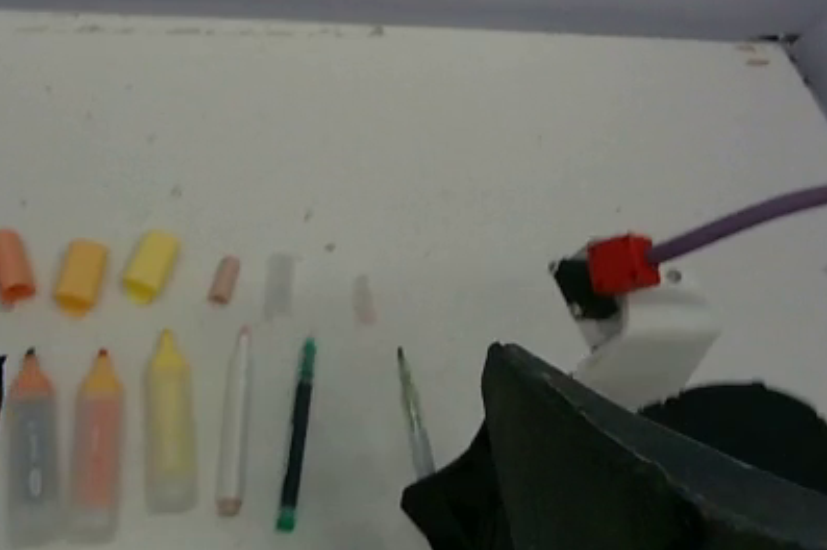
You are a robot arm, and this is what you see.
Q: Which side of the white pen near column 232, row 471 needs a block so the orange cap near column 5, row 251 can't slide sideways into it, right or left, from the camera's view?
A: left
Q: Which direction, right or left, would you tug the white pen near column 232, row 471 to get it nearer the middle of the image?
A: right
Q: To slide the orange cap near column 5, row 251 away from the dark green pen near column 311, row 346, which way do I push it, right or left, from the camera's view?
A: left
